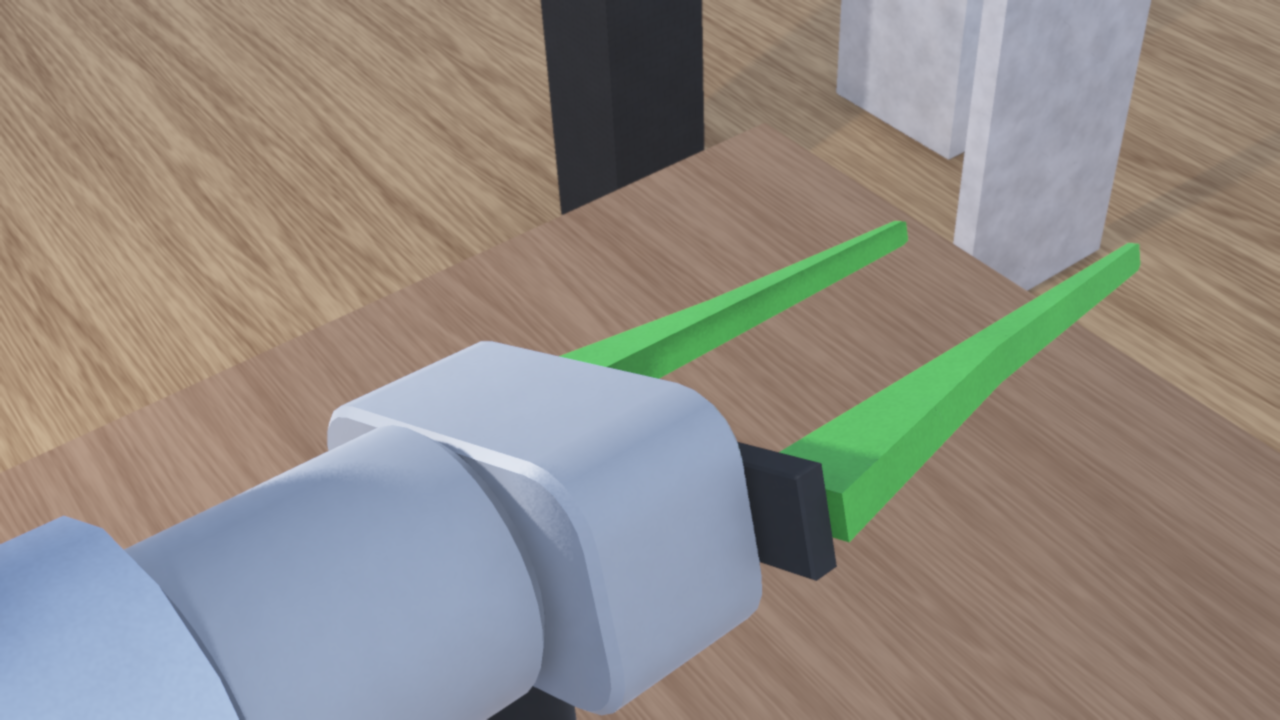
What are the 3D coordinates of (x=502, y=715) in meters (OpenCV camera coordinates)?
(-0.040, 0.103, 0.422)

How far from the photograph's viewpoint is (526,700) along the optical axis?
42.4 cm

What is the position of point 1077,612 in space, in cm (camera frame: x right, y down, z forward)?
(17.1, 9.9, 56.9)

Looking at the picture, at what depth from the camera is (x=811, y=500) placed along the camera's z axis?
0.22 meters

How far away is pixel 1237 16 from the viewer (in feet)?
8.17

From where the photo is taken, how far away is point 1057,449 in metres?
0.64

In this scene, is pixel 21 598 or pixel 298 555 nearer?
pixel 21 598

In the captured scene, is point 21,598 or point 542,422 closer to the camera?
point 21,598

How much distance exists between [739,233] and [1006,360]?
497 millimetres

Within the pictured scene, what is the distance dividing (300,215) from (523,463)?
2.03 meters

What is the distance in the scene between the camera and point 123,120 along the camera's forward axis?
7.851ft

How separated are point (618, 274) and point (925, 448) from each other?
50.2cm

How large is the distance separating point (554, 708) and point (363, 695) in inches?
9.81

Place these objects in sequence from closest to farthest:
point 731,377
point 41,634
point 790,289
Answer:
point 41,634, point 790,289, point 731,377

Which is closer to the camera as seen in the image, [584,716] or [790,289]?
[790,289]

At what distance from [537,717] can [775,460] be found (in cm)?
23.1

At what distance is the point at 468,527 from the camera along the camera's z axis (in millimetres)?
211

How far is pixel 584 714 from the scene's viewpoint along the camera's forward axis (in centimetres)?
54.3

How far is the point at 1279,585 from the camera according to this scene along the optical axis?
1.885 ft

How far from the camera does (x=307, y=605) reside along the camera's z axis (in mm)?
195

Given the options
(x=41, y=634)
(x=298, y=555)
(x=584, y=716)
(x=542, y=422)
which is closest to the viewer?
(x=41, y=634)

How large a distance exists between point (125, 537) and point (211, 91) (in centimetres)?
197.0

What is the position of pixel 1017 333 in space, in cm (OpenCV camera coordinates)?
(7.0, -0.5, 27.1)
